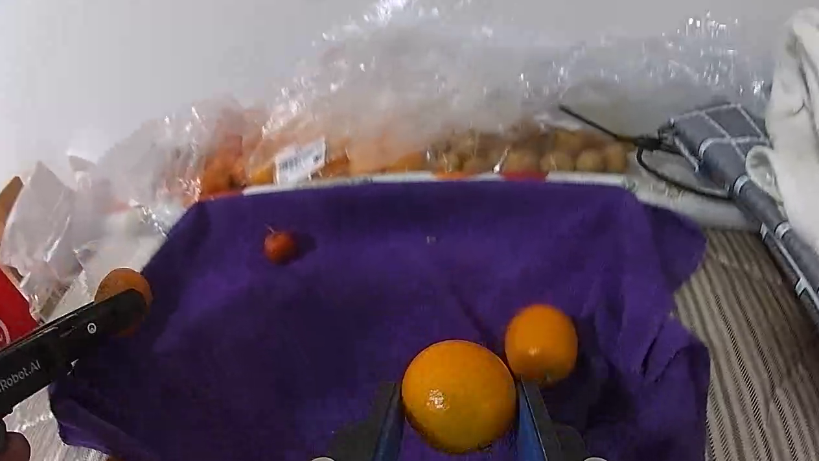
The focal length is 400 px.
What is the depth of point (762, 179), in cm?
18.2
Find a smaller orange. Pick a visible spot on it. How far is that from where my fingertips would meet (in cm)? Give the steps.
Where the fingertips would meet: pixel (461, 401), depth ≈ 12.9 cm
Smaller orange: pixel (539, 336), depth ≈ 15.8 cm
Ahead = object depth − fingertip depth = 15.8 − 12.9 = 2.9 cm
Right of the fingertips ≈ 3.1 cm
Down from the fingertips ≈ -1.8 cm
Total distance = √(ahead² + right² + down²) = √(2.9² + 3.1² + (-1.8)²) = 4.6 cm
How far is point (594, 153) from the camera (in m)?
0.287
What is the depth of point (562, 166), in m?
0.285
